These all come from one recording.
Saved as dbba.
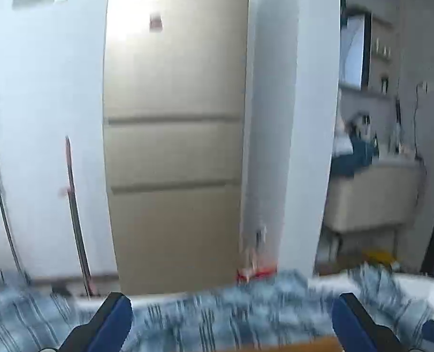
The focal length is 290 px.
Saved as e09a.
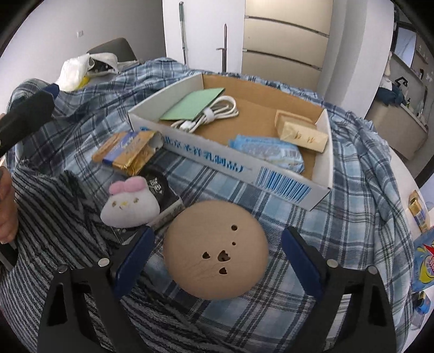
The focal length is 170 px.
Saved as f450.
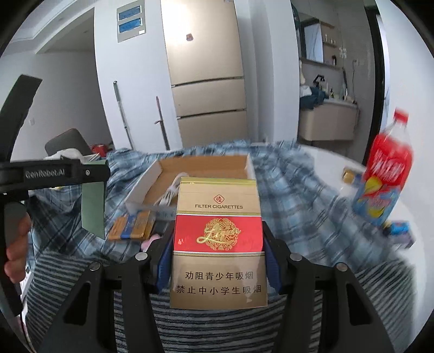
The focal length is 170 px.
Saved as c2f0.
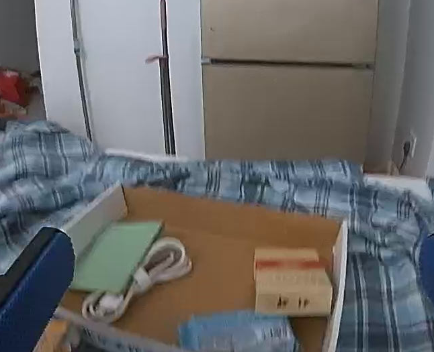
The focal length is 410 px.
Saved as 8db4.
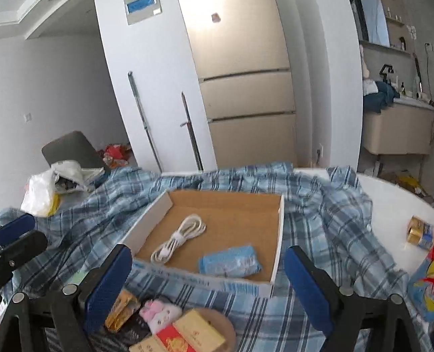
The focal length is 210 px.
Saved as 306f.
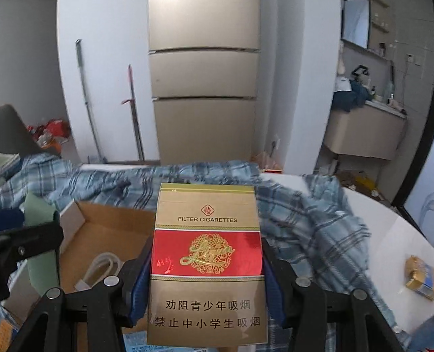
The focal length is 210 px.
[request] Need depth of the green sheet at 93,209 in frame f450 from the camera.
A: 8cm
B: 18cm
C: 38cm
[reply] B
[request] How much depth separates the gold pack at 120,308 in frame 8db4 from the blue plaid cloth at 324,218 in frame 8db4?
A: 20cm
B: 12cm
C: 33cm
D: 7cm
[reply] B
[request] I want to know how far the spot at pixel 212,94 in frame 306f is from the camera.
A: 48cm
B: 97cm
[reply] B
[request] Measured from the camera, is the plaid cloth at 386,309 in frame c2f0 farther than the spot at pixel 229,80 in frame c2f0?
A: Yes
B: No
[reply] B
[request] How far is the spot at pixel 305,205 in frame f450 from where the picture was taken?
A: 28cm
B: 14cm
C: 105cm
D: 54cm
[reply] A
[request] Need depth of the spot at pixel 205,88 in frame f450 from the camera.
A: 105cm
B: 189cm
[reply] A
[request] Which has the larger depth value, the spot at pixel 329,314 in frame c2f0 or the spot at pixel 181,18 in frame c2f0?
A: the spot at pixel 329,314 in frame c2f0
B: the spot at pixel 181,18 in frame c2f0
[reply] B
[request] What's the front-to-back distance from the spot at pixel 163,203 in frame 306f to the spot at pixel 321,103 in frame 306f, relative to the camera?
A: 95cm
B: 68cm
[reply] A
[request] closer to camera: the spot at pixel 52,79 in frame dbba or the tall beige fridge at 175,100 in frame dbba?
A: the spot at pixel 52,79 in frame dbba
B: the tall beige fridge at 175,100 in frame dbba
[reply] B
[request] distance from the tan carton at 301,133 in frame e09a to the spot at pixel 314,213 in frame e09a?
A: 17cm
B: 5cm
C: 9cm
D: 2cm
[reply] C
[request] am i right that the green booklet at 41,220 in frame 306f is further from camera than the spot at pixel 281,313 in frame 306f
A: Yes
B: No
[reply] A
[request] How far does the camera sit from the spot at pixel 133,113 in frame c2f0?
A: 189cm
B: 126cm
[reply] A
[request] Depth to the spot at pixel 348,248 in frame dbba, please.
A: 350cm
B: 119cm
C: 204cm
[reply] C
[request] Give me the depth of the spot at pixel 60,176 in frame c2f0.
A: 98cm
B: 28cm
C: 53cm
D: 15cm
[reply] C
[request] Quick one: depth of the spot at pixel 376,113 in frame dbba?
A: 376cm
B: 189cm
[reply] B
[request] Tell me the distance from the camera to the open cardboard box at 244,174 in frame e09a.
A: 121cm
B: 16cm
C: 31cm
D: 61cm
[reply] B
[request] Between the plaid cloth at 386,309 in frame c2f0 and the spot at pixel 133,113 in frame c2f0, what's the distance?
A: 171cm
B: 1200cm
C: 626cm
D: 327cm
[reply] A
